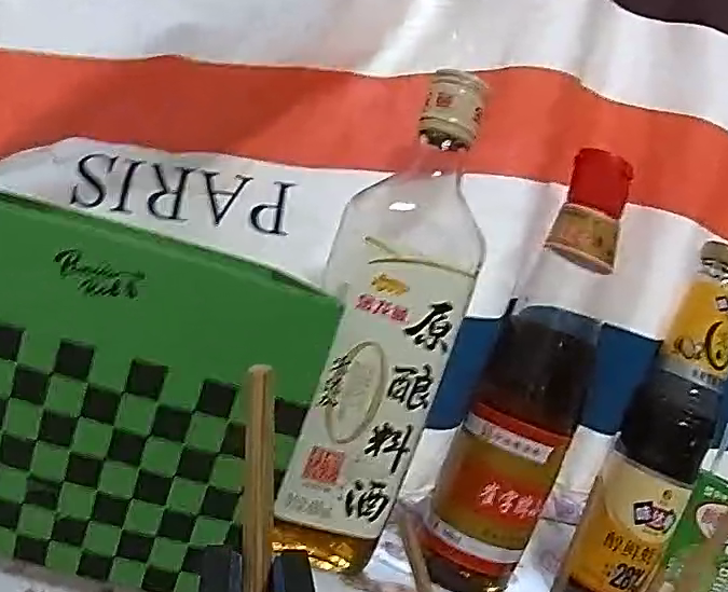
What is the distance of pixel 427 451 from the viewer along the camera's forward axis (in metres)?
0.37

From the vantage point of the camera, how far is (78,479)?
8.62 inches

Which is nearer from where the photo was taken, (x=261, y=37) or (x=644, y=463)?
(x=261, y=37)

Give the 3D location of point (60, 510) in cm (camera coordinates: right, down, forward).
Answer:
(-11.2, 7.9, 21.8)

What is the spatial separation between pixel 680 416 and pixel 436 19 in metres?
0.28

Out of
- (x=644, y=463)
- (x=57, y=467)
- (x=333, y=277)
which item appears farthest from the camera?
(x=644, y=463)

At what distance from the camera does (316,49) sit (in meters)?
0.35

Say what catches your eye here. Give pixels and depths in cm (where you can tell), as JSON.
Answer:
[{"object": "green chequered box", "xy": [78, 418], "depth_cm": 21.6}, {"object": "wooden chopstick", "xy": [250, 494]}]

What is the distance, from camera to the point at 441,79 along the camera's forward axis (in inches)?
12.64

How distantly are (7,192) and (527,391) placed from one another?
0.30m

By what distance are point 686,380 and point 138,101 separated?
342mm

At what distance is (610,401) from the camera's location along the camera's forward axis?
1.281 feet

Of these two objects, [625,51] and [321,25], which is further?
[625,51]

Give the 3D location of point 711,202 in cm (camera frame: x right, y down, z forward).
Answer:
(22.5, -6.6, 38.3)

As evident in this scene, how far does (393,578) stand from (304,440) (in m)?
0.10

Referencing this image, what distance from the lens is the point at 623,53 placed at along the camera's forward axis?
1.285 ft

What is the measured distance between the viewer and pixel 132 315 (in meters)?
0.22

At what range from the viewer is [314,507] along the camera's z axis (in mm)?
307
